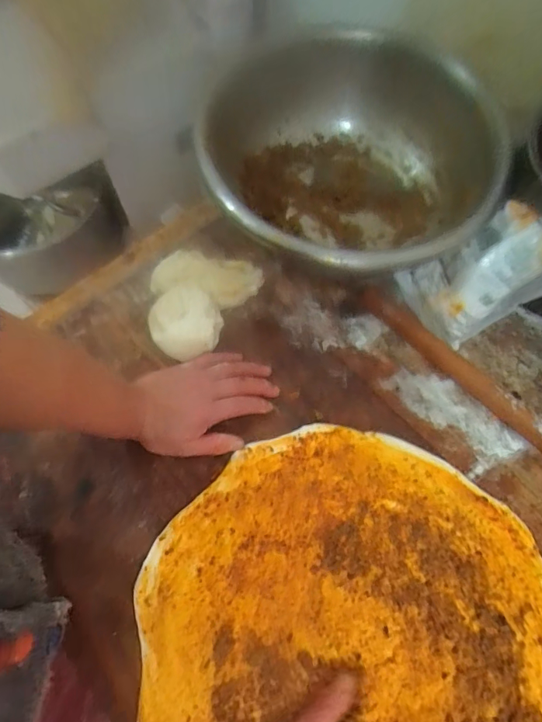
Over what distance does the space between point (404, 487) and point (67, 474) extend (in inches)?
13.36

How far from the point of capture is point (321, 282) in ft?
1.746

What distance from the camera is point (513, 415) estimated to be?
1.524 feet

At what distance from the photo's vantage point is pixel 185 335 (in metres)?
0.468

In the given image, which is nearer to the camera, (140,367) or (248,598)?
(248,598)

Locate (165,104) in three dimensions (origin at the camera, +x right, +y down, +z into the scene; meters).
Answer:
(-0.198, -0.484, 0.830)

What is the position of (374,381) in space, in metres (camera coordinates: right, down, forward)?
(0.118, 0.023, 0.499)

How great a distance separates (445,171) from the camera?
1.902 ft

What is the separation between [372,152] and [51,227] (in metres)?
0.850

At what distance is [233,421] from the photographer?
0.478m

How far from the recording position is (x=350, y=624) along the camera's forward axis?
40.1cm

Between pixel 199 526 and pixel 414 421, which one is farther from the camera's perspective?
pixel 414 421

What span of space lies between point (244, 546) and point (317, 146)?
0.515 meters

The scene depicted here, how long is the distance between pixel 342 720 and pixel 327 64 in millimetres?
675

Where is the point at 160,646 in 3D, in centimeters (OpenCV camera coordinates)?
(-9.8, 25.2, 39.0)

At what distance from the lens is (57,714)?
1.583 ft

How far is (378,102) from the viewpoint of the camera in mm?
574

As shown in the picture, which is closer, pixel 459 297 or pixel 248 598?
pixel 248 598

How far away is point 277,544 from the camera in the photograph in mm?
424

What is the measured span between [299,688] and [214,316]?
0.353m

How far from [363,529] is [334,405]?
13.0cm
